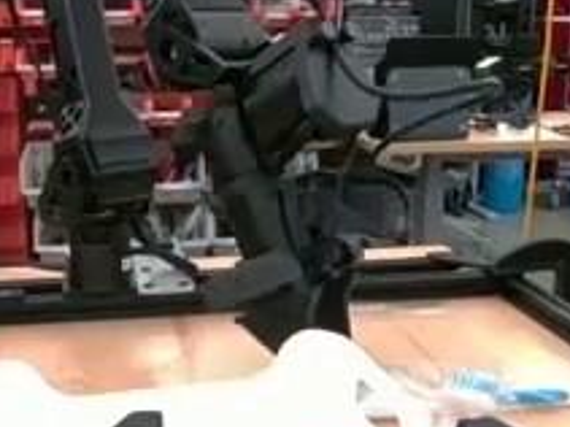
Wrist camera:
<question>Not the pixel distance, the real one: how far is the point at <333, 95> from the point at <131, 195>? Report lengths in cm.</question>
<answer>22 cm</answer>
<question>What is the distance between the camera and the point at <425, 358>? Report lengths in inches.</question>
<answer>26 in</answer>
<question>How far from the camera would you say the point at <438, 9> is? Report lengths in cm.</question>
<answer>433 cm</answer>
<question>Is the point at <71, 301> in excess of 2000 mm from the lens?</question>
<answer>no</answer>
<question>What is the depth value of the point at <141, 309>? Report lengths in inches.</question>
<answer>31 in</answer>
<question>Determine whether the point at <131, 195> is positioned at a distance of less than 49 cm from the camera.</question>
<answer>no</answer>
